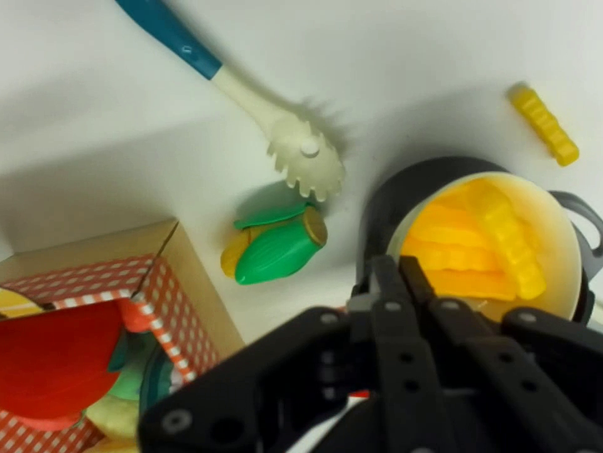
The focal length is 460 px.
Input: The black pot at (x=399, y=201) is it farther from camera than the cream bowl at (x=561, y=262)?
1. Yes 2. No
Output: 1.
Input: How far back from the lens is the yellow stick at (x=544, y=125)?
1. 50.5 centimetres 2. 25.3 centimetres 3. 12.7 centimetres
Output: 2.
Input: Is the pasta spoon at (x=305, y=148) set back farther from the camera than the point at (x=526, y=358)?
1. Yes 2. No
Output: 1.
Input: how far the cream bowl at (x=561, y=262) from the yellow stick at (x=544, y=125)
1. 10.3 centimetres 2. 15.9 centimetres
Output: 1.
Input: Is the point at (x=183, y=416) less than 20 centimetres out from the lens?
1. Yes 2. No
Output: 1.
